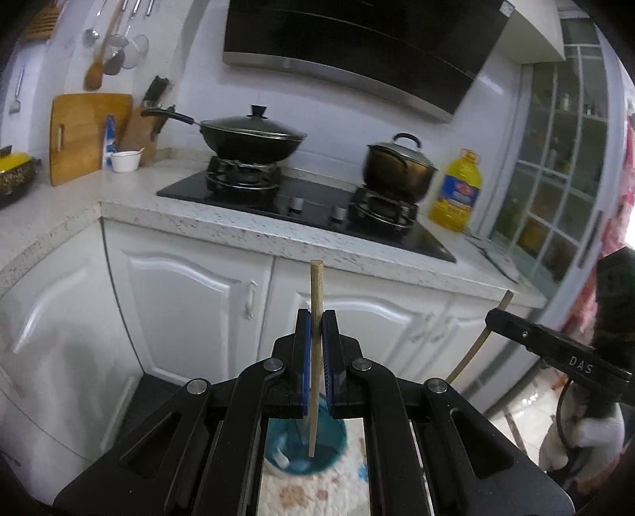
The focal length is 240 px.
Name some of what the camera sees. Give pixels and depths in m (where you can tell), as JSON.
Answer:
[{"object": "teal holder", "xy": [305, 448]}, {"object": "teal-rimmed holder", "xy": [335, 448], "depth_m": 0.254}, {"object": "patchwork-patterned cloth", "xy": [313, 492]}, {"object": "pale chopstick", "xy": [315, 317], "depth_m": 0.120}]

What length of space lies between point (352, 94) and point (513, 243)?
0.917m

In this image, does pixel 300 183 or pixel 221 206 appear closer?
pixel 221 206

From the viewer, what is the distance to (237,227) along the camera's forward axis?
1.388ft

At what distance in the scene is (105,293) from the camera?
48.0cm

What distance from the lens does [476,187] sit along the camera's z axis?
2.634 ft

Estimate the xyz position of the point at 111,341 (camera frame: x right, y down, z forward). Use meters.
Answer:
(-0.605, 0.246, 0.512)

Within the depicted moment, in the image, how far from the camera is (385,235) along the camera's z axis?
566 mm

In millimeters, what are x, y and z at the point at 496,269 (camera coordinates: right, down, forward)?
(602, 32, 645)

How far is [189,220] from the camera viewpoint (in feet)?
1.351

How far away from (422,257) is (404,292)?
0.296 feet

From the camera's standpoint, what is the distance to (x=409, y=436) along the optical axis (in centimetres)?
4.7

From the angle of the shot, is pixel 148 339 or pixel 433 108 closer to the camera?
pixel 148 339

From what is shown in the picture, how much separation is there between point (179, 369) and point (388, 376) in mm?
860

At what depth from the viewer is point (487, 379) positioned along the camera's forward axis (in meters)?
0.745

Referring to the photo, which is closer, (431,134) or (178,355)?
(178,355)

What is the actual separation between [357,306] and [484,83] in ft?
3.849

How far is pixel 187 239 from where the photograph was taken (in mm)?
451
